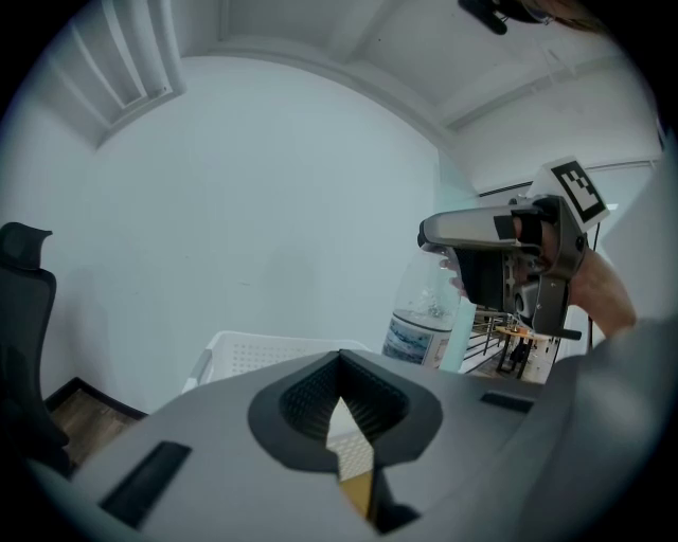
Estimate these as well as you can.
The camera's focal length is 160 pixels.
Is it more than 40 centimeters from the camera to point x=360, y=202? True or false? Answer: True
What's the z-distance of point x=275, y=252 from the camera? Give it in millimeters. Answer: 692 millimeters
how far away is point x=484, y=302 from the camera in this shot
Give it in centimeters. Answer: 14.0 centimeters
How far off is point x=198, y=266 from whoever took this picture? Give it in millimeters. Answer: 558 millimeters
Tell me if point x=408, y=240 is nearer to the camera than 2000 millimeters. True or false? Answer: True
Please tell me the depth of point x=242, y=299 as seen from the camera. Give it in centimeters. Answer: 63.7 centimeters
